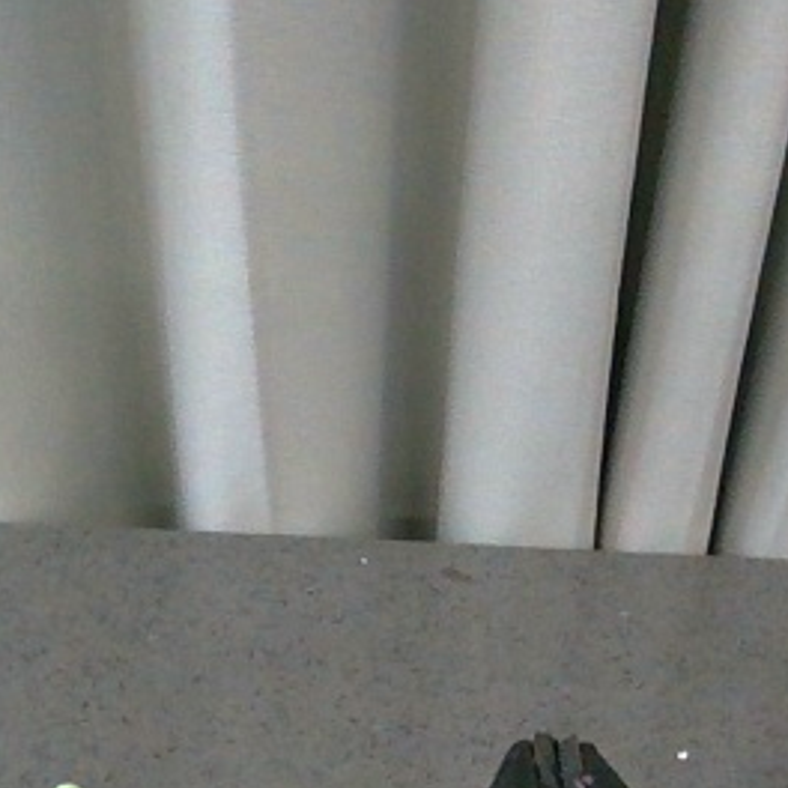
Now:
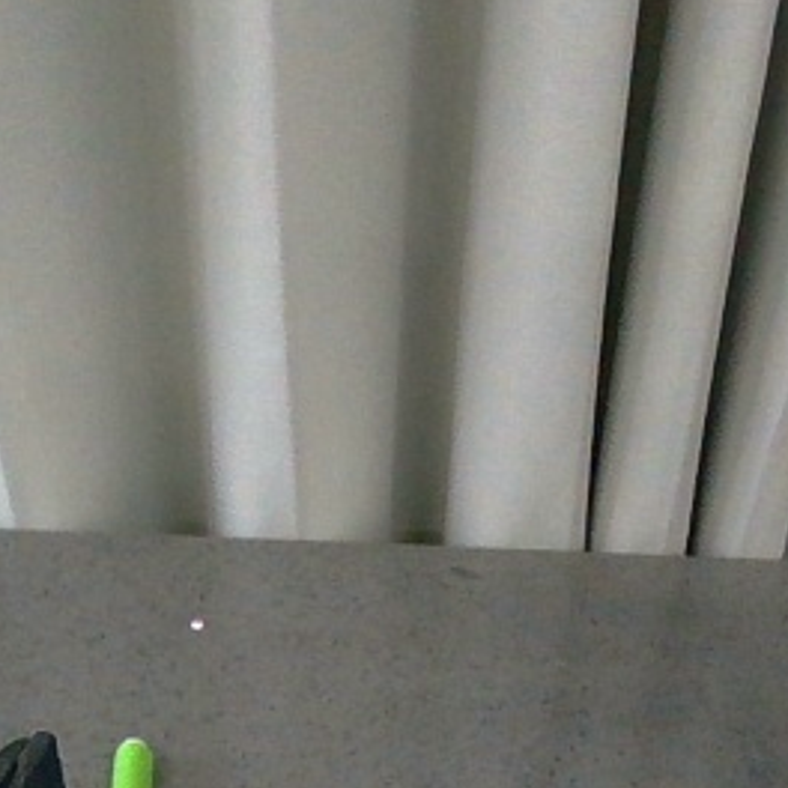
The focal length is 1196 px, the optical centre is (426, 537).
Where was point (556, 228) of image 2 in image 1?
[565, 186]
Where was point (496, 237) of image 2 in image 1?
[496, 195]
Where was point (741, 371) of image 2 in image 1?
[776, 351]
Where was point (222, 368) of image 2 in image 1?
[183, 343]
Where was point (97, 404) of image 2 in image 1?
[42, 383]
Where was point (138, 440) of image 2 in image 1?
[92, 422]
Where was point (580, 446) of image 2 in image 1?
[590, 433]
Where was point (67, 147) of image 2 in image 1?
out of view
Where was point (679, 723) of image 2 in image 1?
[698, 762]
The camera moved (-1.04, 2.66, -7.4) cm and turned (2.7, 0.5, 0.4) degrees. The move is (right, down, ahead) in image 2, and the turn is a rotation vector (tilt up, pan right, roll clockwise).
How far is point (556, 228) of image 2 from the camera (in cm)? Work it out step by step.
Same point in image 1: (565, 186)
Lens distortion: small
Corrected for the turn = (565, 186) rotated by (-2.7, -0.5, -0.4) degrees = (551, 246)
Shift in y = 246 - 228 = 18 px
Pixels from centre = 246 - 537 = -291 px
Depth = (focal length × move down - pixels from centre × move ahead) / shift = (1196 × 2.66 - (-291) × (-7.4)) / 18 = (3181.36 - 2153.4) / 18 = 1027.96 / 18 = 57.1 cm
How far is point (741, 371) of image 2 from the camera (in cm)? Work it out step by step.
Same point in image 1: (776, 351)
Lens distortion: small
Corrected for the turn = (776, 351) rotated by (-2.7, -0.5, -0.4) degrees = (761, 406)
Shift in y = 406 - 371 = 35 px
Pixels from centre = 406 - 537 = -131 px
Depth = (focal length × move down - pixels from centre × move ahead) / shift = (1196 × 2.66 - (-131) × (-7.4)) / 35 = (3181.36 - 969.4) / 35 = 2211.96 / 35 = 63.2 cm
